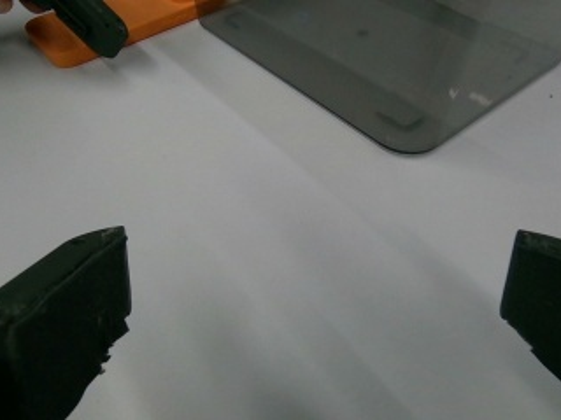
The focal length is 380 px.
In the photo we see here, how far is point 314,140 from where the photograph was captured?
0.695 ft

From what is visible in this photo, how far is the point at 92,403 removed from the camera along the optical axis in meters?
0.132

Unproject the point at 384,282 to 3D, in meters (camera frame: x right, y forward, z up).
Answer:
(0.043, 0.157, -0.030)

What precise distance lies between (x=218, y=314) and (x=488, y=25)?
0.164 meters

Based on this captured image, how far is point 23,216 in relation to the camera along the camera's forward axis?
0.617 ft

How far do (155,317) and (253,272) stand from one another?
0.043 meters

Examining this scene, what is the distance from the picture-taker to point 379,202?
183 millimetres

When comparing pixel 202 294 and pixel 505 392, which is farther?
pixel 202 294

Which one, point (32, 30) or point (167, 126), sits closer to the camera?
point (167, 126)

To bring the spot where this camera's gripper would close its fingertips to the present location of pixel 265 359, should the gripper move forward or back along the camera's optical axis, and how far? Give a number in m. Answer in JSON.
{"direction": "forward", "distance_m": 0.027}

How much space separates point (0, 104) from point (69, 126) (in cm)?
6.5

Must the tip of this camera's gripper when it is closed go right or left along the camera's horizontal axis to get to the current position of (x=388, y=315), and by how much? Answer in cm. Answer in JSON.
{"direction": "right", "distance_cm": 3.4}

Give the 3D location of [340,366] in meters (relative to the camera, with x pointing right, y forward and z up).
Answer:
(0.022, 0.136, -0.056)

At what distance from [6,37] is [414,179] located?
1.131 ft

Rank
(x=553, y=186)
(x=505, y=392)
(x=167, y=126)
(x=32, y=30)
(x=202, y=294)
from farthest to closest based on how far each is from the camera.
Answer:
(x=32, y=30)
(x=167, y=126)
(x=553, y=186)
(x=202, y=294)
(x=505, y=392)

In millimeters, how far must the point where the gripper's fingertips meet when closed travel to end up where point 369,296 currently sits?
57

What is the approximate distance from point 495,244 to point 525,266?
9.3cm

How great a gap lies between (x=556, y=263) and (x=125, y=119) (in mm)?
227

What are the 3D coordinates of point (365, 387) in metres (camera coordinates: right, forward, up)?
(0.029, 0.131, -0.062)

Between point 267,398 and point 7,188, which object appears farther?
point 7,188

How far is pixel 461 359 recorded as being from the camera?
136 millimetres

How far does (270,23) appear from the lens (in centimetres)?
29.9

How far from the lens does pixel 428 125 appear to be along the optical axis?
21.2 cm

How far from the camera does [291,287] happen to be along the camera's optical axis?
0.157 metres

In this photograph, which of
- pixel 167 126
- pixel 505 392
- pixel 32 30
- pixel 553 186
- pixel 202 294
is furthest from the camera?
pixel 32 30

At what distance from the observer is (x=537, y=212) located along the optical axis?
0.576 feet

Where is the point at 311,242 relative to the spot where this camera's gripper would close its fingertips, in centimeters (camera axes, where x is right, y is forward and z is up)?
(0.6, 5.8, -0.8)
